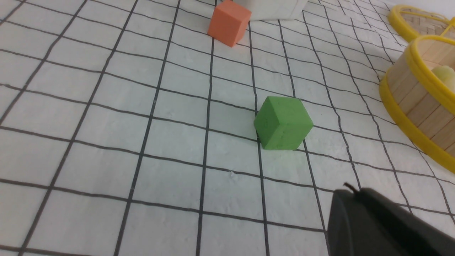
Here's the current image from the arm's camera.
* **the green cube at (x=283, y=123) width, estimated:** 6 centimetres
